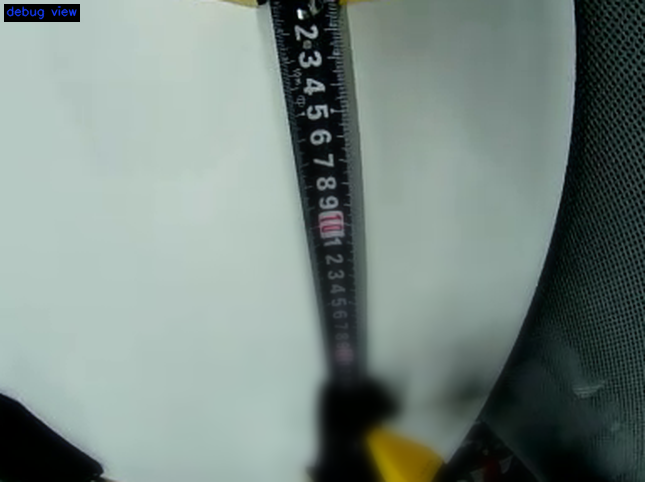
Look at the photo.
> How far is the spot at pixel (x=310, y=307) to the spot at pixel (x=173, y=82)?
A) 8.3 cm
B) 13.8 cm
B
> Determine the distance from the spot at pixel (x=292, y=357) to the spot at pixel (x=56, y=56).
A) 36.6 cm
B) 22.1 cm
B
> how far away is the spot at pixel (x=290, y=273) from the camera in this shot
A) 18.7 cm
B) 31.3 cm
A
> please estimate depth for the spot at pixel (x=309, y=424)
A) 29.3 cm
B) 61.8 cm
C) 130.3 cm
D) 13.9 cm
A
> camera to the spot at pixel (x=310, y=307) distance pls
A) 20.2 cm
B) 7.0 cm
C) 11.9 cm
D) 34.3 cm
A
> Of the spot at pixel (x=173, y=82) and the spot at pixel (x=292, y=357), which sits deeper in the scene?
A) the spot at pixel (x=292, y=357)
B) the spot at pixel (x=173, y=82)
A
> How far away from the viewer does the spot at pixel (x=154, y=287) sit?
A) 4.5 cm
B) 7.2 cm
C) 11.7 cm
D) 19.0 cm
D
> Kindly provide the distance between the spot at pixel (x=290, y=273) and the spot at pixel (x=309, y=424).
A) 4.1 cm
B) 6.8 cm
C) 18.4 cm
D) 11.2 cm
C
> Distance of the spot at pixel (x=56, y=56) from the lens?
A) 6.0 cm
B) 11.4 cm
B
